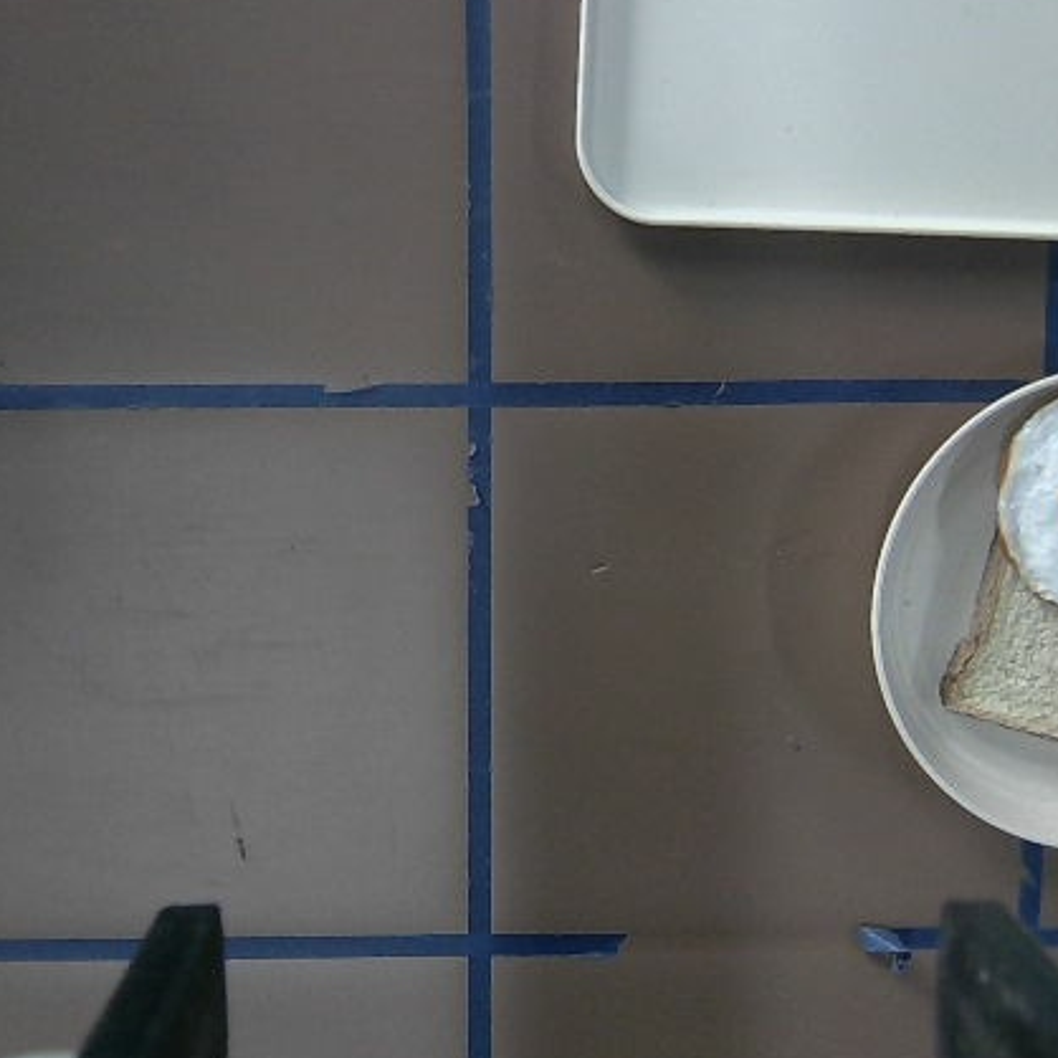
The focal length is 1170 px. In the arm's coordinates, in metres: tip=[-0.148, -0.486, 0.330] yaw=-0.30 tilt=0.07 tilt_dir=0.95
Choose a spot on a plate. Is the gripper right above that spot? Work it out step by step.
Plate: at (920, 636)
Where the gripper would land: (500, 610)
Offset right in the picture ≈ 0.175 m
Offset up in the picture ≈ -0.014 m
Picture right, in the arm's axes = (cos(yaw), sin(yaw)) = (cos(-0.30), sin(-0.30)) = (0.955, -0.296)
Picture up, in the arm's axes = (-sin(yaw), cos(yaw)) = (0.296, 0.955)
Move = offset right × picture right + offset up × picture up = 0.175 × (0.955, -0.296) + (-0.014) × (0.296, 0.955) = (0.163, -0.065) m
Target = tip + move = (-0.148, -0.486) + (0.163, -0.065) = (0.015, -0.551) m
Distance to move = √(0.163² + (-0.065)²) = 0.175 m
Lined up (within 0.02 m)? 0.175 ≥ 0.02, so no
